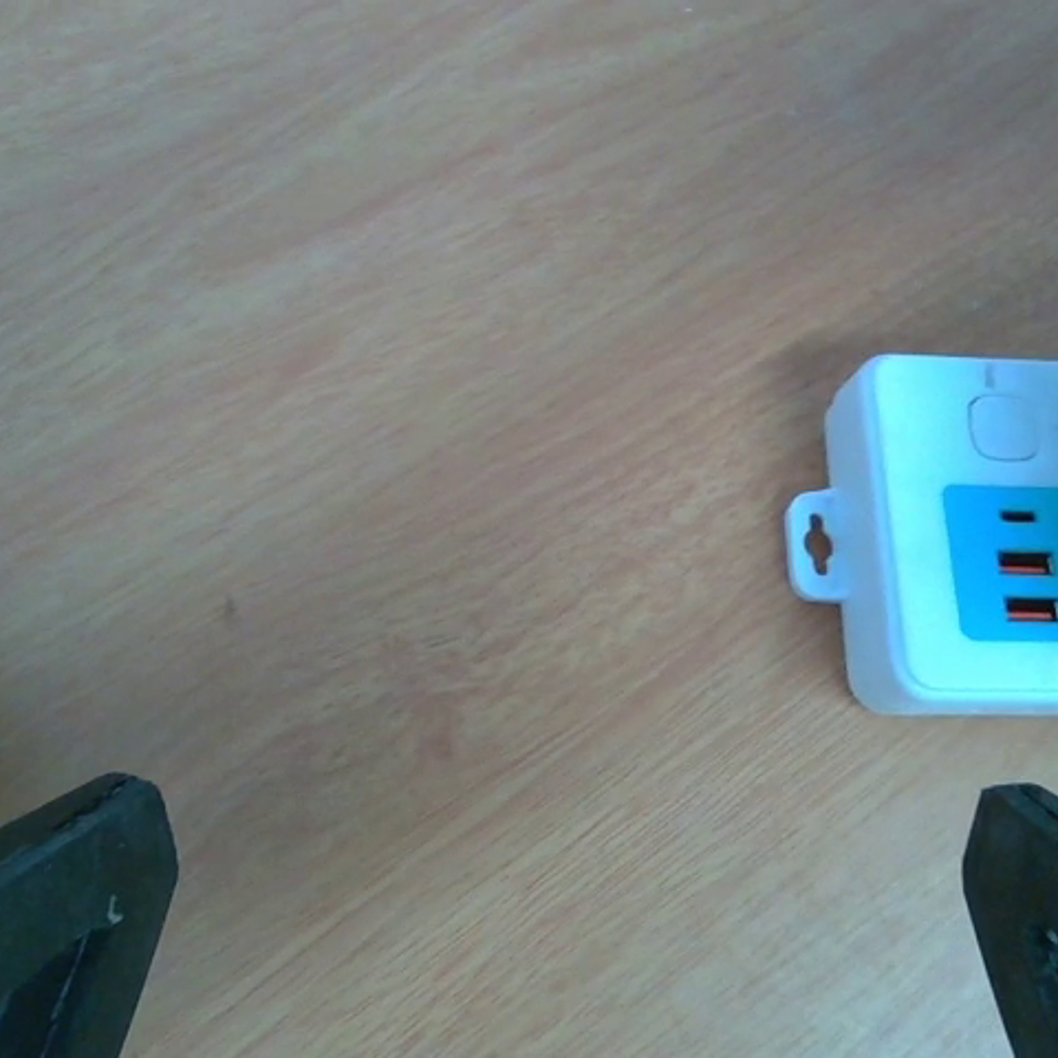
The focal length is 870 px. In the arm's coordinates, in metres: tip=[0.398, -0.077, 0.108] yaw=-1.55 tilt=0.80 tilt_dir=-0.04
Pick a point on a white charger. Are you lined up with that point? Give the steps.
White charger: pixel (951, 538)
Spot straight below the gripper: (540, 831)
Error right in the image ≈ 0.084 m
Error up in the image ≈ 0.058 m
Image right, in the arm's axes = (cos(yaw), sin(yaw)) = (cos(-1.55), sin(-1.55)) = (0.021, -1.000)
Image up, in the arm's axes = (-sin(yaw), cos(yaw)) = (1.000, 0.021)
Move = error right × image right + error up × image up = 0.084 × (0.021, -1.000) + 0.058 × (1.000, 0.021) = (0.060, -0.083) m
New position = tip + move = (0.398, -0.077) + (0.060, -0.083) = (0.458, -0.160) m
Length of the move = √(0.060² + (-0.083)²) = 0.102 m
Lined up (within 0.02 m)? 0.102 ≥ 0.02, so no
